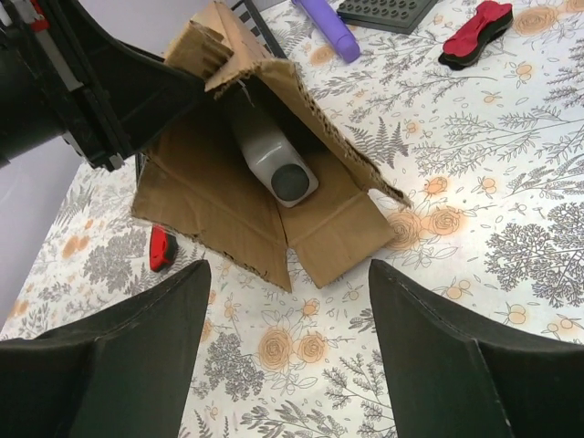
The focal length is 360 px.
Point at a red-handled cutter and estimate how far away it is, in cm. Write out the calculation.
Location: (162, 242)
Opposite edges: (150, 248), (177, 248)
Span in the image = 177 - 150 = 27 px
Actual span ≈ 3.9 cm
Depth = focal length × actual span / span in the image = 360 × 3.9 / 27 = 52.0 cm
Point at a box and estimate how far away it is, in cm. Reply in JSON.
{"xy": [199, 191], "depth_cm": 28.4}
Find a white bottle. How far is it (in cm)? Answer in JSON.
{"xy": [275, 161], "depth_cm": 33.5}
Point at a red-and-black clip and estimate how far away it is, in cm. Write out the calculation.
Location: (463, 49)
Opposite edges: (466, 24), (487, 44)
Span in the image = √((487 - 466)² + (44 - 24)²) = 29 px
Actual span ≈ 3.2 cm
Depth = focal length × actual span / span in the image = 360 × 3.2 / 29 = 39.7 cm
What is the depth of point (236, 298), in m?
0.413
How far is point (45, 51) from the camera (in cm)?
16.5
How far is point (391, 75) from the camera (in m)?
0.437
